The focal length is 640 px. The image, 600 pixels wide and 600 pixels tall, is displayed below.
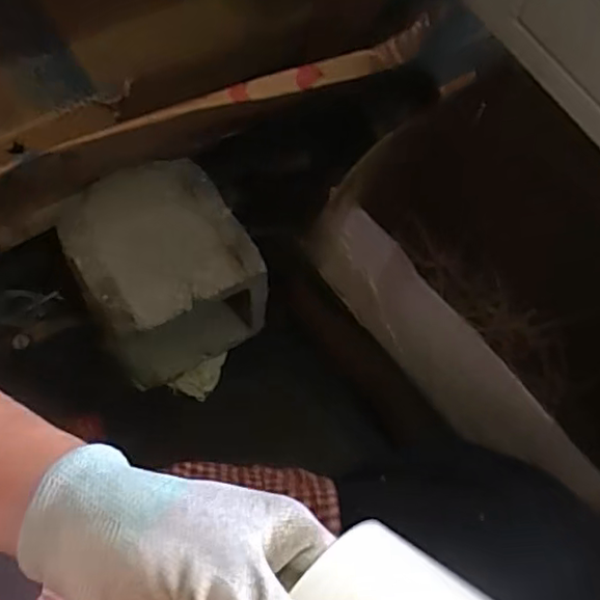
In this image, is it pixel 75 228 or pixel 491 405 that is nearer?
pixel 491 405

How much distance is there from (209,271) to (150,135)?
179 mm

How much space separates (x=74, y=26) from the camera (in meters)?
0.730

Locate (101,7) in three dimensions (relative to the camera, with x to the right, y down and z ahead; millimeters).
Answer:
(-221, -326, 710)

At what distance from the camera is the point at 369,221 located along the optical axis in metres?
0.614

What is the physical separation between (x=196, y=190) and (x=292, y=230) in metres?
0.329

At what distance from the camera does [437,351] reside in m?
0.609

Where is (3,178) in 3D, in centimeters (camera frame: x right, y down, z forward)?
(-26.0, -10.7, 56.1)

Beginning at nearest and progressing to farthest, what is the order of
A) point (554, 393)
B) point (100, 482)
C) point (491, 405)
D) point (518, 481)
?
point (100, 482)
point (518, 481)
point (491, 405)
point (554, 393)

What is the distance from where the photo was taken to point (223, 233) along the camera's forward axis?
74.6 centimetres

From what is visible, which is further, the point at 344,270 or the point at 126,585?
the point at 344,270

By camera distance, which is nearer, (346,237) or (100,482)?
(100,482)

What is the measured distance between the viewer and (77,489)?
254mm

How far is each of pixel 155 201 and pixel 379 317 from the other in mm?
302

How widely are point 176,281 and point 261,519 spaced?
0.498 meters

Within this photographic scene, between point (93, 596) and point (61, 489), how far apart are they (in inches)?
1.66

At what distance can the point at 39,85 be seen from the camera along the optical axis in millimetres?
796

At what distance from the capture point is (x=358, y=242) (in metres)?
0.629

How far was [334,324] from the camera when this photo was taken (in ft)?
2.911

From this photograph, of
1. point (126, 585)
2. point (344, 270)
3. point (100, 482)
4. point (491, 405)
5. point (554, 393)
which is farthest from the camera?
point (554, 393)

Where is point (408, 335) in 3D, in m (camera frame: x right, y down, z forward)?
(0.107, 0.035, 0.628)

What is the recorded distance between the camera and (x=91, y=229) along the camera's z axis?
0.730m

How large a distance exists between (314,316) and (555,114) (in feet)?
1.313
